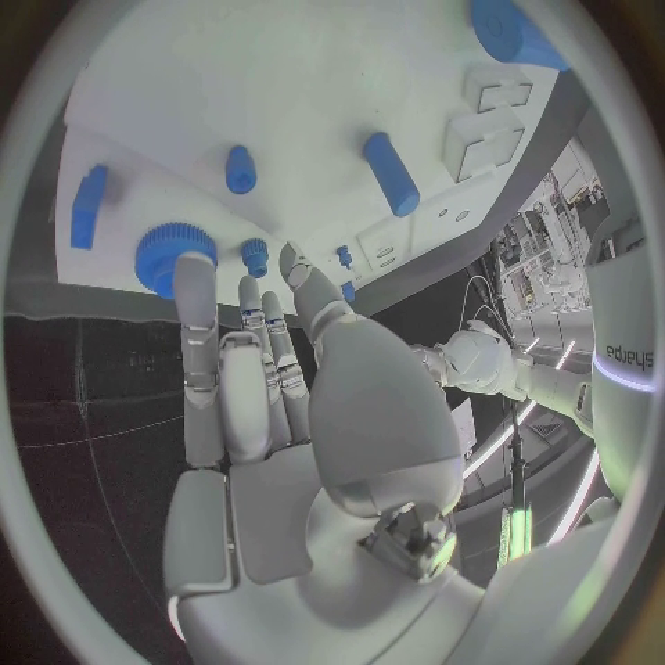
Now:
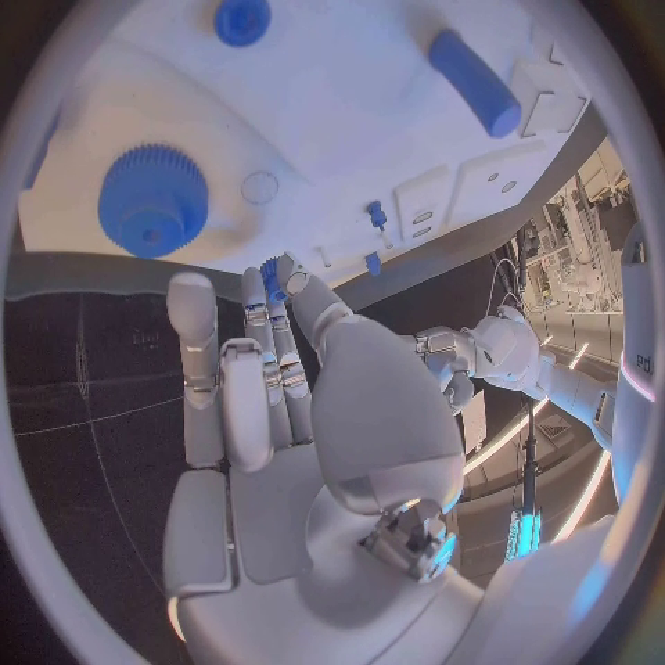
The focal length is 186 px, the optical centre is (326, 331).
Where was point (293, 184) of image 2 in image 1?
[276, 243]
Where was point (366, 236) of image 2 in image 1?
[338, 271]
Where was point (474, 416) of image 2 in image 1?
[462, 423]
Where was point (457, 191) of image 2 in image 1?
[413, 228]
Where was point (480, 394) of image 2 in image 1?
[466, 400]
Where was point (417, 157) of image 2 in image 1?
[372, 210]
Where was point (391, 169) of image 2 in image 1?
[351, 223]
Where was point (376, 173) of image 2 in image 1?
[339, 227]
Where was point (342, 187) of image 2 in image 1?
[314, 240]
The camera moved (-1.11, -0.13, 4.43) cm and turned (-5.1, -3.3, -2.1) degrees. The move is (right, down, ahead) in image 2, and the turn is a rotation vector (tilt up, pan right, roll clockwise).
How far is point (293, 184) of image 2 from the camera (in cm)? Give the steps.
Same point in image 1: (276, 243)
Lens distortion: too large to triangulate
Depth by eye ~ 10.6 cm
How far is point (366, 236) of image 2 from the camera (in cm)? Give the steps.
Same point in image 1: (338, 271)
Lens distortion: too large to triangulate
Depth by eye ~ 20.6 cm
